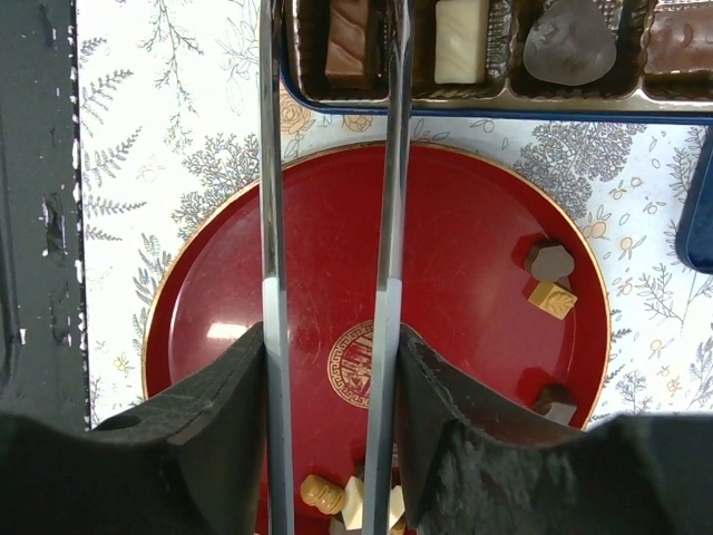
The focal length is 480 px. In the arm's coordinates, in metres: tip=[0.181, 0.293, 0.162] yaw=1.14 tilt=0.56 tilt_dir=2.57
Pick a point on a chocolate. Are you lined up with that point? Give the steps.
Chocolate: at (702, 38)
Spot straight below the gripper: (312, 223)
Gap right in the image ≈ 0.129 m
Gap up in the image ≈ 0.087 m
Image right, in the arm's axes = (cos(yaw), sin(yaw)) = (cos(1.14), sin(1.14)) = (0.418, 0.909)
Image up, in the arm's axes = (-sin(yaw), cos(yaw)) = (-0.909, 0.418)
Move = gap right * image right + gap up * image up = 0.129 * (0.418, 0.909) + 0.087 * (-0.909, 0.418) = (-0.025, 0.154) m
Target = tip + move = (0.181, 0.293) + (-0.025, 0.154) = (0.156, 0.447) m
Length of the move = sqrt((-0.025)^2 + 0.154^2) = 0.156 m
Lined up (within 0.02 m)? 0.156 >= 0.02, so no
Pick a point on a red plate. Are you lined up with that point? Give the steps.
Red plate: at (478, 214)
Spot straight below the gripper: (312, 223)
Gap right in the image ≈ 0.104 m
Gap up in the image ≈ 0.003 m
Image right, in the arm's axes = (cos(yaw), sin(yaw)) = (cos(1.14), sin(1.14)) = (0.418, 0.909)
Image up, in the arm's axes = (-sin(yaw), cos(yaw)) = (-0.909, 0.418)
Move = gap right * image right + gap up * image up = 0.104 * (0.418, 0.909) + 0.003 * (-0.909, 0.418) = (0.041, 0.096) m
Target = tip + move = (0.181, 0.293) + (0.041, 0.096) = (0.222, 0.389) m
Length of the move = sqrt(0.041^2 + 0.096^2) = 0.104 m
Lined up (within 0.02 m)? 0.104 >= 0.02, so no
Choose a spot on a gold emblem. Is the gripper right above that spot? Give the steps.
Gold emblem: at (351, 353)
Spot straight below the gripper: (312, 223)
Gap right in the image ≈ 0.024 m
Gap up in the image ≈ -0.091 m
Image right, in the arm's axes = (cos(yaw), sin(yaw)) = (cos(1.14), sin(1.14)) = (0.418, 0.909)
Image up, in the arm's axes = (-sin(yaw), cos(yaw)) = (-0.909, 0.418)
Move = gap right * image right + gap up * image up = 0.024 * (0.418, 0.909) + (-0.091) * (-0.909, 0.418) = (0.093, -0.016) m
Target = tip + move = (0.181, 0.293) + (0.093, -0.016) = (0.274, 0.277) m
Length of the move = sqrt(0.093^2 + (-0.016)^2) = 0.094 m
Lined up (within 0.02 m)? 0.094 >= 0.02, so no
